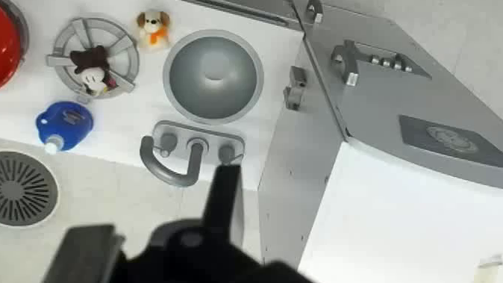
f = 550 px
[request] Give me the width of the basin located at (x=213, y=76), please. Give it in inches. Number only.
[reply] 6.1
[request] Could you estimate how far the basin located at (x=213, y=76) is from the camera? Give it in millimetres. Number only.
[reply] 914
